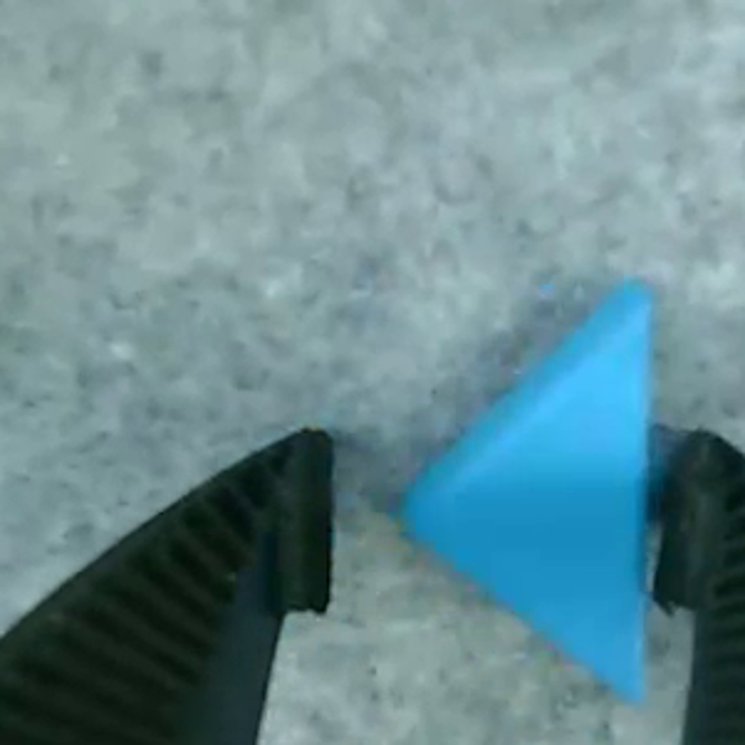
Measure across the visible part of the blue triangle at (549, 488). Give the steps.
Physical size ≈ 2.3 cm
Edge pixels: (414, 486), (645, 491)
Size in pixels = √((645 - 414)² + (491 - 486)²) = 231 px
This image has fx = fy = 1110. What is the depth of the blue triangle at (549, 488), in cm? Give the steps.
Depth = focal length · physical size / size in pixels = 1110 · 2.3 / 231 = 11.1 cm
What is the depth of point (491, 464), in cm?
11.0
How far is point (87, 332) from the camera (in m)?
0.115
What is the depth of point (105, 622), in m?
0.092
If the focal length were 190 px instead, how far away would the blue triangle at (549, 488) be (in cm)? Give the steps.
Depth = focal length · physical size / size in pixels = 190 · 2.3 / 231 = 1.9 cm
